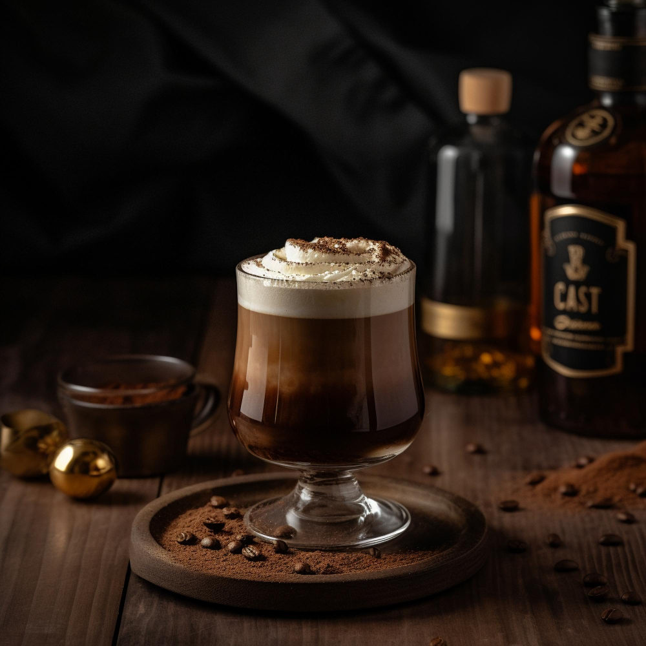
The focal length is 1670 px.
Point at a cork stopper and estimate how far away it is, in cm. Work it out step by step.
Position in the image: (484, 91)
Opposite edges: (458, 90), (511, 92)
Size in the image = sqrt((511 - 458)^2 + (92 - 90)^2) = 53 px
True size: about 3.3 cm
Depth = focal length * true size / size in the image = 1670 * 3.3 / 53 = 104.0 cm
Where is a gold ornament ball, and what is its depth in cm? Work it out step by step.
Position in the image: (83, 468)
Opposite edges: (49, 472), (116, 464)
Size in the image = sqrt((116 - 49)^2 + (472 - 464)^2) = 67 px
True size: about 3.5 cm
Depth = focal length * true size / size in the image = 1670 * 3.5 / 67 = 87.2 cm
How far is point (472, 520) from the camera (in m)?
0.807
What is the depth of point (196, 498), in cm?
83.8
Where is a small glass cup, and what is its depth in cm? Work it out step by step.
Position in the image: (327, 401)
Opposite edges: (324, 285), (329, 548)
Size in the image = sqrt((329 - 324)^2 + (548 - 285)^2) = 263 px
True size: about 12.3 cm
Depth = focal length * true size / size in the image = 1670 * 12.3 / 263 = 78.1 cm
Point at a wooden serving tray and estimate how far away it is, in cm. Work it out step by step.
Position in the image: (321, 592)
Opposite edges: (130, 553), (486, 548)
Size in the image = sqrt((486 - 130)^2 + (553 - 548)^2) = 356 px
True size: about 16.3 cm
Depth = focal length * true size / size in the image = 1670 * 16.3 / 356 = 76.5 cm
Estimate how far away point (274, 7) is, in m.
1.228
